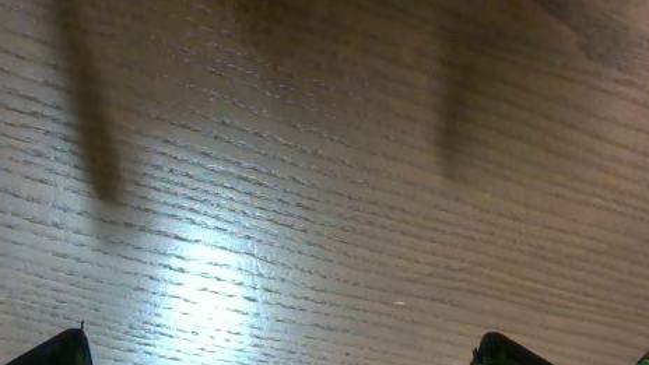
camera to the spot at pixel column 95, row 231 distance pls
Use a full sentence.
The depth of the spot at pixel column 95, row 231 is 113 mm.
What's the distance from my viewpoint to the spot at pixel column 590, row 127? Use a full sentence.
The range from the camera to the spot at pixel column 590, row 127 is 132 mm.
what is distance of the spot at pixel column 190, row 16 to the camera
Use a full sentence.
The distance between the camera and the spot at pixel column 190, row 16 comes out to 99 mm.
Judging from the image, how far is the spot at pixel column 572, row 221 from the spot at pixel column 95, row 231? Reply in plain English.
Straight-line distance, the spot at pixel column 572, row 221 to the spot at pixel column 95, row 231: 138 mm.
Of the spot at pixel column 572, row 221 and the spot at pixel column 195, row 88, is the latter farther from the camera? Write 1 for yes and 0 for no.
0
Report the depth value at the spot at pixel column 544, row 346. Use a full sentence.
The scene depth at the spot at pixel column 544, row 346 is 164 mm.
